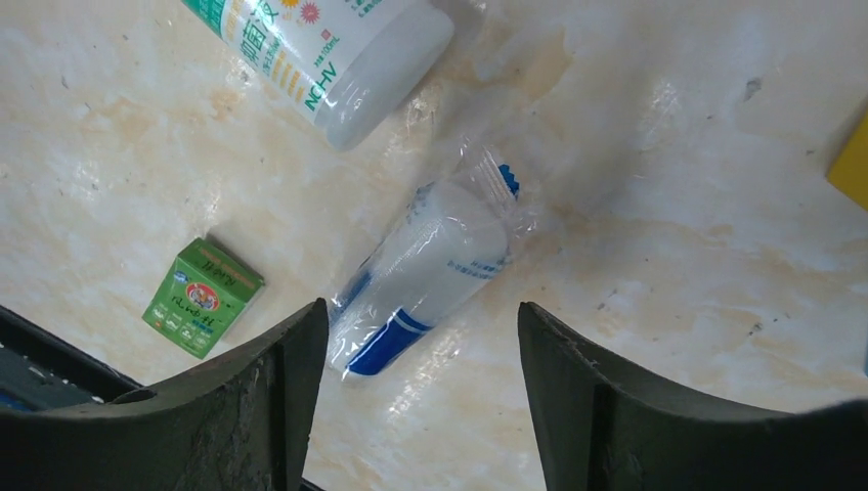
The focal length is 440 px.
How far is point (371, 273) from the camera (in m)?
0.158
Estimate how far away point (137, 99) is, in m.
0.170
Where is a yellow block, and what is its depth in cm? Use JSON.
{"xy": [848, 174], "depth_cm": 11.9}
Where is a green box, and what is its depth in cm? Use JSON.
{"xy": [209, 286], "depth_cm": 18.8}
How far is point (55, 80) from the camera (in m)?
0.175
